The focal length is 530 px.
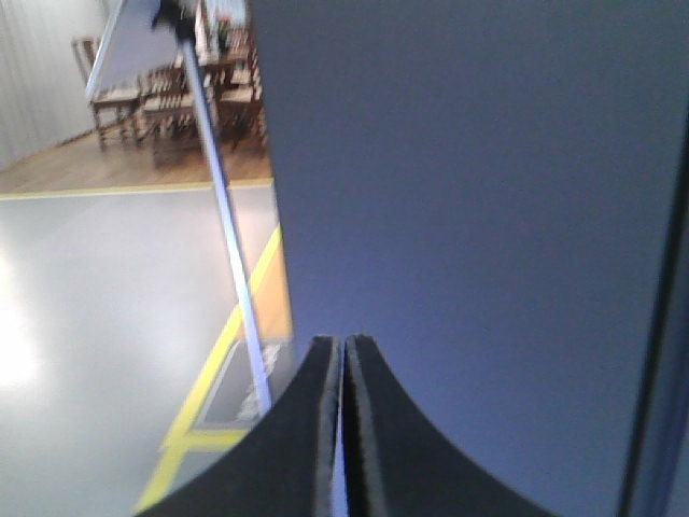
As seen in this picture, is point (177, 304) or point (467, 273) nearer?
point (467, 273)

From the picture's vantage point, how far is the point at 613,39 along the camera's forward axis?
44.5cm

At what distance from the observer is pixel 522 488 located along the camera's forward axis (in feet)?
2.120

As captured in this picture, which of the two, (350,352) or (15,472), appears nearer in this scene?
(350,352)

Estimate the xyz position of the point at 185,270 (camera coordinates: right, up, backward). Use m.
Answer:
(-0.751, -0.134, -2.494)

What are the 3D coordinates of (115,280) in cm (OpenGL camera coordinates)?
(-107.8, -17.9, -250.5)

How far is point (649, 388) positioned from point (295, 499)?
0.630 m

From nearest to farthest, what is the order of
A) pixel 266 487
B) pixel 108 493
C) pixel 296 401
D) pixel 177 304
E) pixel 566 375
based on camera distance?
1. pixel 266 487
2. pixel 296 401
3. pixel 566 375
4. pixel 108 493
5. pixel 177 304

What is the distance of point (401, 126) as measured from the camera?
49.2 centimetres

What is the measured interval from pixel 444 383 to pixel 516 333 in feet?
0.325

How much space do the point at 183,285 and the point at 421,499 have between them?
2.413m

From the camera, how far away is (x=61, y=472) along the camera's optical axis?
4.729 ft

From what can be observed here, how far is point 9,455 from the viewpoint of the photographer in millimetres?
1524

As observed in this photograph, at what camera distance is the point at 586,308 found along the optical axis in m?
0.550

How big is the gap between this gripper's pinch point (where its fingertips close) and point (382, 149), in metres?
0.401

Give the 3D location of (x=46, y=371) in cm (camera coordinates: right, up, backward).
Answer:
(-105.7, -45.4, -189.7)

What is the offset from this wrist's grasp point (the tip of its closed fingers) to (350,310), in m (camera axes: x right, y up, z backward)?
(0.004, -0.044, -0.453)

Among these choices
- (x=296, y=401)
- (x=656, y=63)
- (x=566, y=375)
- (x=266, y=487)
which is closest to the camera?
(x=266, y=487)

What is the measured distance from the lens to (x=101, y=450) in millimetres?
1494

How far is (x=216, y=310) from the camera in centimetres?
210.3

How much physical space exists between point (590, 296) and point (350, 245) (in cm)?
24.7

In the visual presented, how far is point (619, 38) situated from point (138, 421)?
1580mm

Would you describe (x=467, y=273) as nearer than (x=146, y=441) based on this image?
Yes

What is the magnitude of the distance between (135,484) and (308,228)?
115.4 cm

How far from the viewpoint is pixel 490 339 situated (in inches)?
22.59

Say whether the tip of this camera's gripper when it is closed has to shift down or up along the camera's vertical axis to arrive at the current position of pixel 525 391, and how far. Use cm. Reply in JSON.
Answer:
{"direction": "down", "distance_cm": 13.5}

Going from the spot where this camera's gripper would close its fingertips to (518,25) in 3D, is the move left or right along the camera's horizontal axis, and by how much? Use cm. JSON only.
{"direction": "right", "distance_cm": 14.3}
